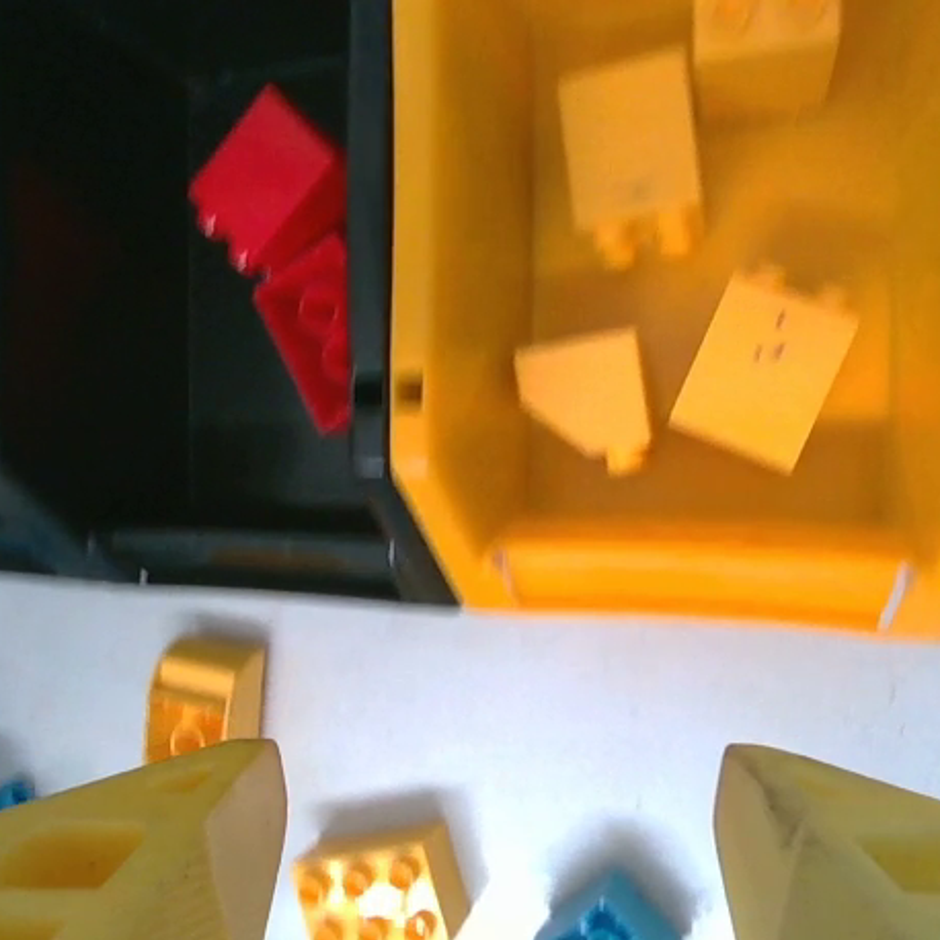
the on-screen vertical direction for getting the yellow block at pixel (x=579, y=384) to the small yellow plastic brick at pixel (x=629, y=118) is up
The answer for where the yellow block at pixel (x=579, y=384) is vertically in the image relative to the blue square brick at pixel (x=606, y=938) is up.
